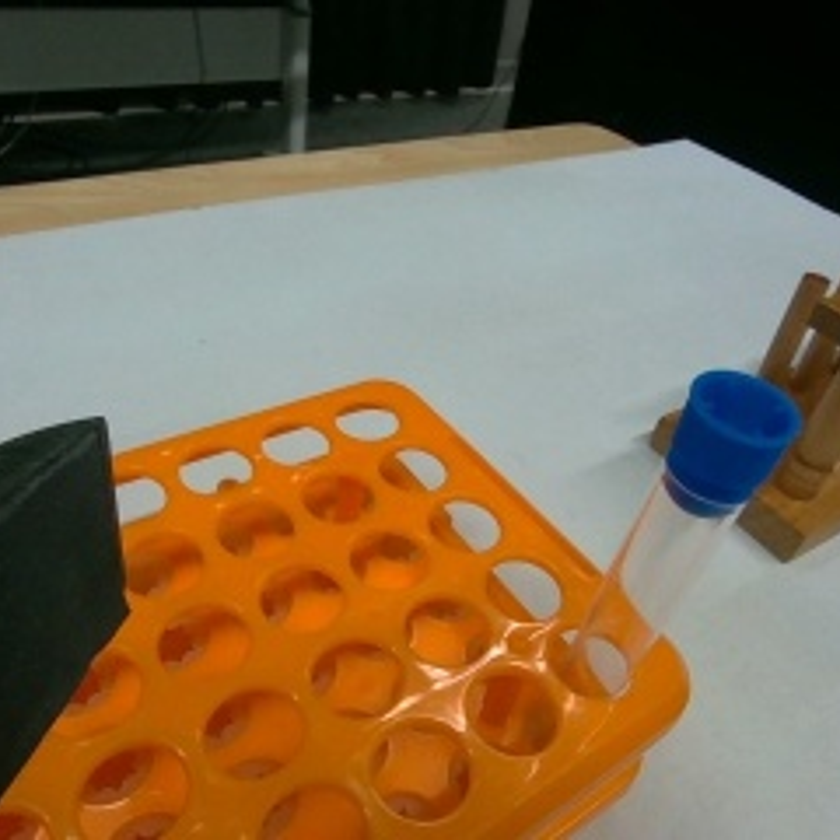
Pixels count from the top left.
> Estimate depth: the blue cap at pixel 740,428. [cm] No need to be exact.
11cm
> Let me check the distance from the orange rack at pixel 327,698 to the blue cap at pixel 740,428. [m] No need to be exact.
0.09m
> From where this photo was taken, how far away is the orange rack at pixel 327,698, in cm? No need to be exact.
15cm
